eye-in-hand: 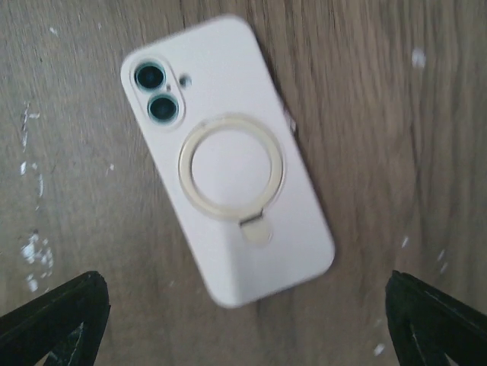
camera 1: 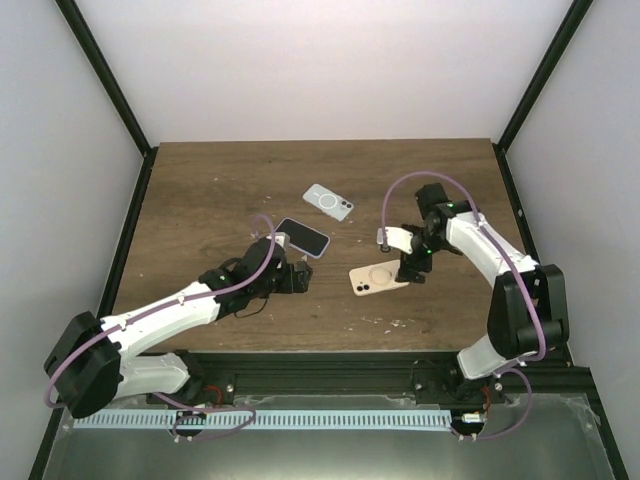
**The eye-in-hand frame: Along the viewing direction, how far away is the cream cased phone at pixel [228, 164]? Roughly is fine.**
roughly 16 cm

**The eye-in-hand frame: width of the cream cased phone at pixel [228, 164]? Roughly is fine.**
roughly 7 cm

